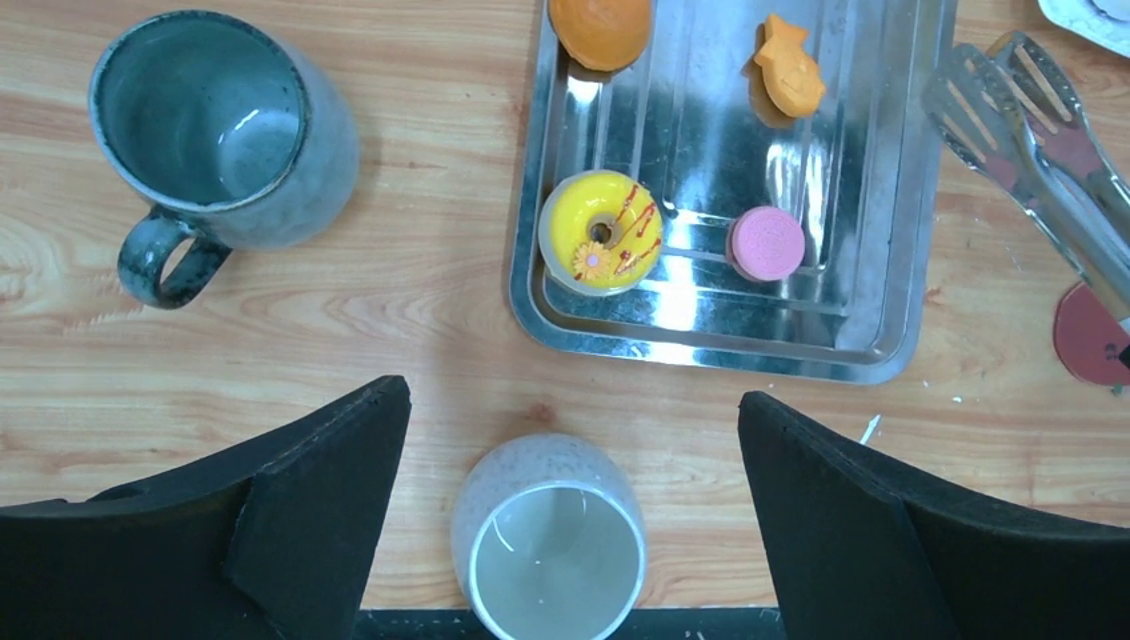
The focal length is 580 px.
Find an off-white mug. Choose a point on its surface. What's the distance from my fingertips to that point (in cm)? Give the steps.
Where the fingertips would meet: pixel (572, 397), depth ≈ 14.9 cm
Off-white mug: pixel (547, 520), depth ≈ 32.8 cm
Forward = object depth − fingertip depth = 32.8 − 14.9 = 17.9 cm
Right of the fingertips ≈ -1.5 cm
Down from the fingertips ≈ 9.2 cm
Straight-line distance = √(forward² + right² + down²) = √(17.9² + (-1.5)² + 9.2²) = 20.2 cm
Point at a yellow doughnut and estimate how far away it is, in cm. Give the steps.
Location: (601, 220)
Edge pixels: (600, 171), (600, 295)
Span in pixels = 295 − 171 = 124 px
True span ≈ 6.7 cm
Depth = focal length × true span / span in pixels = 580 × 6.7 / 124 = 31.3 cm
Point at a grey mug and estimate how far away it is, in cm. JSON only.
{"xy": [221, 119], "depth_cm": 29.3}
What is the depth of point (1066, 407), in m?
0.392
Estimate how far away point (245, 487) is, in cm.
7.8
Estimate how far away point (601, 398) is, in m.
0.341
